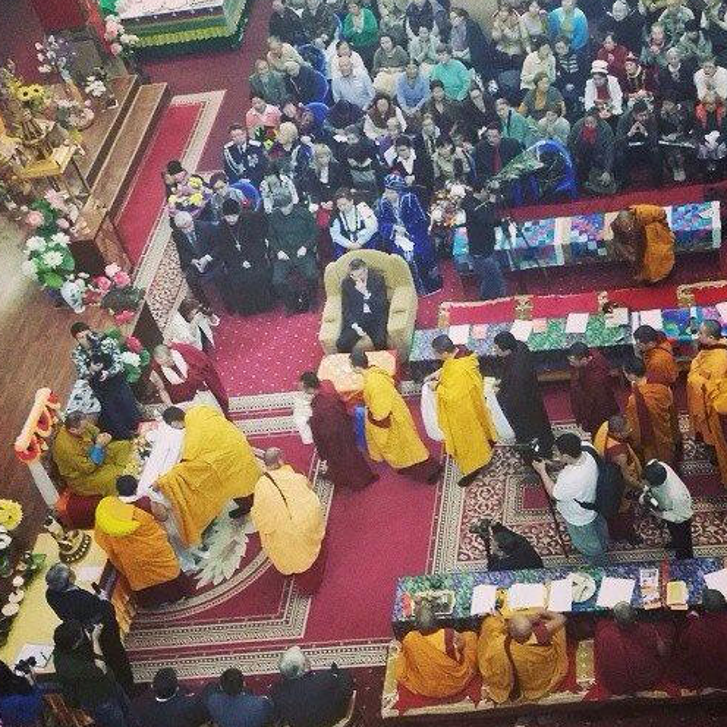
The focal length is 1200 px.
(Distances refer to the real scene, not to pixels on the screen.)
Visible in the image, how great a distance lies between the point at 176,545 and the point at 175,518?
340 mm

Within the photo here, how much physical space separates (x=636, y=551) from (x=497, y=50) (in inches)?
311

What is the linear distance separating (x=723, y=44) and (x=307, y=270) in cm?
592

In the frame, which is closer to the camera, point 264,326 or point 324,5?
point 264,326

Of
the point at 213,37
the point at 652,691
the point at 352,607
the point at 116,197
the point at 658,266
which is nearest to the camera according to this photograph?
the point at 652,691

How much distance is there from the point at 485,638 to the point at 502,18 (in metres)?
9.05

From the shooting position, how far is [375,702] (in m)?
9.04

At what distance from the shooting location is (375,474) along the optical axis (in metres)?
10.9

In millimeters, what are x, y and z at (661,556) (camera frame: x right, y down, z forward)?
(2347, 1517, 9445)

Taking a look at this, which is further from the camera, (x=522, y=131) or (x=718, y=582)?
(x=522, y=131)

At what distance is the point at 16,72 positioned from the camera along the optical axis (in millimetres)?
17125

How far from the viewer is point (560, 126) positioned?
43.2 feet

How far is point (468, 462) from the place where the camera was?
10397 mm

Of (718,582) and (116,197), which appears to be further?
(116,197)

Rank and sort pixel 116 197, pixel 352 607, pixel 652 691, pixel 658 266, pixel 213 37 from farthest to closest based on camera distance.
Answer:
pixel 213 37 > pixel 116 197 > pixel 658 266 > pixel 352 607 > pixel 652 691

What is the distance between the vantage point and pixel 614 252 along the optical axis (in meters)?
12.1

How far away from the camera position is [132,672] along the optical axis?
32.2 ft

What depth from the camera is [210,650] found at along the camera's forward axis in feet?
32.3

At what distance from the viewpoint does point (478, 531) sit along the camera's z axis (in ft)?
29.7

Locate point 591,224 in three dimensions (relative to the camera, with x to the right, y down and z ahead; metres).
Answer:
(2.34, -1.42, 12.30)

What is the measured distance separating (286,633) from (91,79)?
9776mm

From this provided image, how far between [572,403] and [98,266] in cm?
584

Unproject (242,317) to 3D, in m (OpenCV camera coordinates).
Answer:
(-1.33, -0.51, 13.20)
